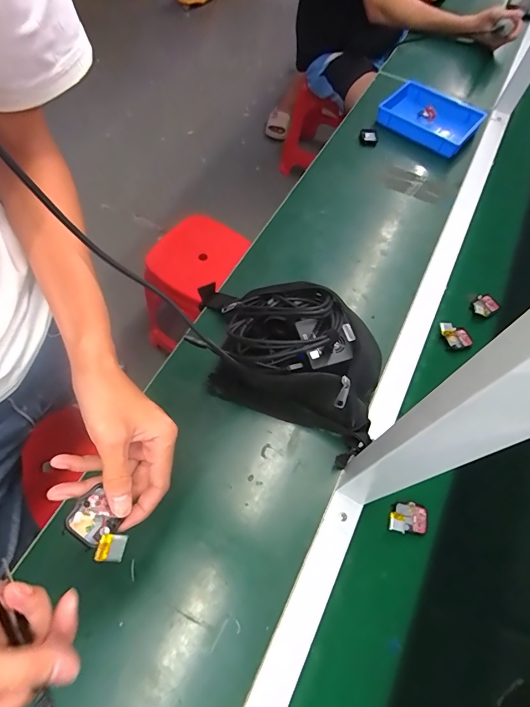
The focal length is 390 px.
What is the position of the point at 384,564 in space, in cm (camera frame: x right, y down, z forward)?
(14.7, 25.8, 47.4)

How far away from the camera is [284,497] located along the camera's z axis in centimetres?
50.4

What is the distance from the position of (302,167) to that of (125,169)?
0.789m

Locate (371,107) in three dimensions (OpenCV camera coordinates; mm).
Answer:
(236, -544, 855)

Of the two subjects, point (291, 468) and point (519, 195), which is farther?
point (519, 195)

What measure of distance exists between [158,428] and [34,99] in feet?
0.933

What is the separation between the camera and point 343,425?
1.662 ft

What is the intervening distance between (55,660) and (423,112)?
107.6 centimetres

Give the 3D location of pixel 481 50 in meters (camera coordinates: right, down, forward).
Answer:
(0.551, -0.770, 0.984)

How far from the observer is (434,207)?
0.776 metres

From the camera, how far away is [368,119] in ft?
2.742

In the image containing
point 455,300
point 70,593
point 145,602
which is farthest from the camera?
point 455,300

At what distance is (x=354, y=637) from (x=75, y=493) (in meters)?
0.356

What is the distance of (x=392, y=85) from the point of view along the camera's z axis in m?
0.896

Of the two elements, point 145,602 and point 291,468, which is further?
point 291,468

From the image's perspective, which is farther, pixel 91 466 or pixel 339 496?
pixel 339 496

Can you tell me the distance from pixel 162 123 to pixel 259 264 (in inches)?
62.06

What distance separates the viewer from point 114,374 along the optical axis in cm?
33.0

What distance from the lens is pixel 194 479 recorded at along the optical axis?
1.673 feet

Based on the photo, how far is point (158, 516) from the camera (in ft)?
1.607

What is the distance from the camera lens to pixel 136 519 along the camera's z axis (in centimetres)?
32.5

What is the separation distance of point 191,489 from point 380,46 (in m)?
1.452

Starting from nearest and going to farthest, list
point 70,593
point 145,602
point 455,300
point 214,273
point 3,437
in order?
point 70,593 → point 145,602 → point 3,437 → point 455,300 → point 214,273
